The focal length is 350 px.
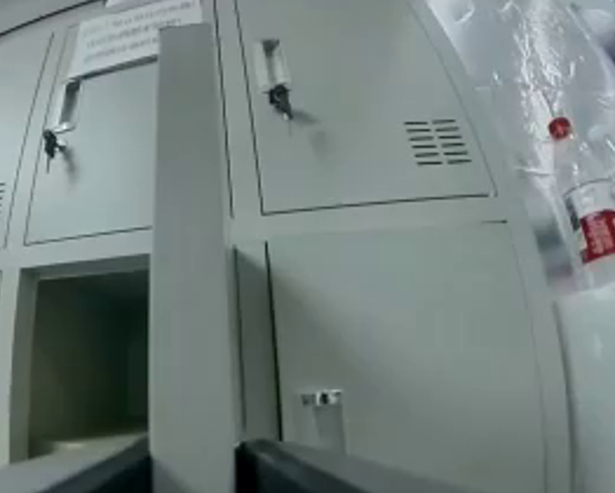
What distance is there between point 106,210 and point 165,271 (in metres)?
0.319

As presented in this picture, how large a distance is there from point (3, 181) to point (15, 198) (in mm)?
43

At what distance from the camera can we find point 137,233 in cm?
35.0

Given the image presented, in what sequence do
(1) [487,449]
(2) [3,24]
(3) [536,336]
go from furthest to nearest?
(2) [3,24] → (3) [536,336] → (1) [487,449]

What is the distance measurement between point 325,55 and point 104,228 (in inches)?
14.02

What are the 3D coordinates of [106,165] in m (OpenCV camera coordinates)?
(-0.236, -0.103, 0.378)

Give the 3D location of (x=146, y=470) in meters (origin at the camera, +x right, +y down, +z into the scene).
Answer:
(-0.043, 0.065, 0.083)

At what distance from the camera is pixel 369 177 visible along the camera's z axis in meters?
0.389

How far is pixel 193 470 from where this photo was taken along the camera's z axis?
0.086m

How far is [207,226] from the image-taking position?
0.354 ft

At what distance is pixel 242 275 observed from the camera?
0.340 m

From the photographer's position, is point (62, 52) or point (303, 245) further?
point (62, 52)

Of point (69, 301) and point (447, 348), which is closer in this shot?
point (447, 348)

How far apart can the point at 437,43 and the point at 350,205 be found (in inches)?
11.64

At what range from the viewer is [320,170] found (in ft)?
1.274

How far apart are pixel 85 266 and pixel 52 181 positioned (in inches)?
5.13

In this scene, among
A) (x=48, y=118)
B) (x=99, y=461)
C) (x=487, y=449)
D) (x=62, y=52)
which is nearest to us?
(x=99, y=461)

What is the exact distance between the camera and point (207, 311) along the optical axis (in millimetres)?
100

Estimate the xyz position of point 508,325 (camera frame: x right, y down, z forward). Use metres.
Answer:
(0.200, 0.073, 0.342)

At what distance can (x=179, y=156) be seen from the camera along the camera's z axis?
112mm

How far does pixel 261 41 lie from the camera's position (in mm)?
457

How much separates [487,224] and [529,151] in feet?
0.503

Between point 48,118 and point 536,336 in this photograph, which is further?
point 48,118
